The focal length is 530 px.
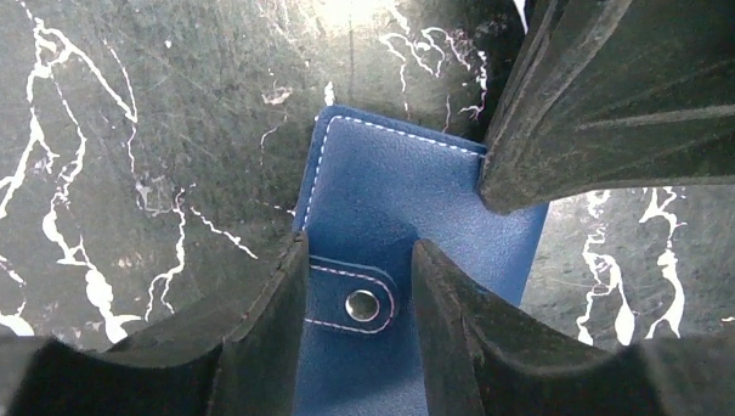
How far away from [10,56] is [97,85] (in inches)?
1.11

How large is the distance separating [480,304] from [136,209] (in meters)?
0.126

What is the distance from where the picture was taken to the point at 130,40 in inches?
6.30

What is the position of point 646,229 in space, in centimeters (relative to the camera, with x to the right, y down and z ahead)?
(9.5, 0.7, 17.8)

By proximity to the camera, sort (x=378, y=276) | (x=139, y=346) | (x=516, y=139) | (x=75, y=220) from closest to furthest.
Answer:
(x=139, y=346) < (x=516, y=139) < (x=378, y=276) < (x=75, y=220)

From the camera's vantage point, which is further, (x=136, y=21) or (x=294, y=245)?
(x=136, y=21)

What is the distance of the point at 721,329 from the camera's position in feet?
0.616

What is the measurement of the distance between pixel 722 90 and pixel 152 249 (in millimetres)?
164

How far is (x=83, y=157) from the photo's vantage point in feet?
0.554

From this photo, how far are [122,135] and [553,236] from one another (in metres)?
0.146

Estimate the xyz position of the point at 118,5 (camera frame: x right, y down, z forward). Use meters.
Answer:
(-0.076, -0.062, 0.157)

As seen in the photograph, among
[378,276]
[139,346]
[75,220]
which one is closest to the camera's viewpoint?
[139,346]

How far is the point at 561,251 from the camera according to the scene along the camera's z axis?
0.179m

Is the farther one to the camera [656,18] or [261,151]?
[261,151]

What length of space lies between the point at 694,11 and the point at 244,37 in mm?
120

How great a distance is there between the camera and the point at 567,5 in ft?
0.321

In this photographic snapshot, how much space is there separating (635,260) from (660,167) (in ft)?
0.228

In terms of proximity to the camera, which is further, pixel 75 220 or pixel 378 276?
pixel 75 220

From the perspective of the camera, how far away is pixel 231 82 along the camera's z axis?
16.4 centimetres

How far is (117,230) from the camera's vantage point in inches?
6.89

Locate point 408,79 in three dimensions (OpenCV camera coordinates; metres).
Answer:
(0.013, -0.040, 0.164)

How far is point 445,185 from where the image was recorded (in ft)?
0.495

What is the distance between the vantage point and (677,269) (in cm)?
18.2
